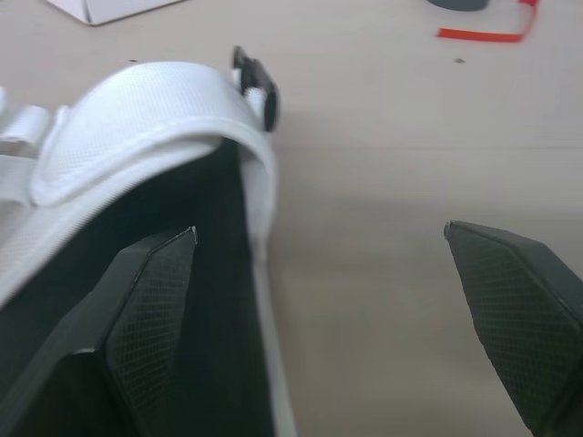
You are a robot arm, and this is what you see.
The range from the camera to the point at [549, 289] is 6.3 centimeters.
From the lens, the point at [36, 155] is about 13.7 centimeters away.
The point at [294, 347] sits 12.3 centimeters from the camera.
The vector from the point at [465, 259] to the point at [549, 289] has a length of 3.0 centimeters.
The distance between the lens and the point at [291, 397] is 11.2 centimeters.
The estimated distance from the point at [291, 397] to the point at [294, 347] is 1.7 centimeters.
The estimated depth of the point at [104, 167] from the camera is 10.5 centimeters.
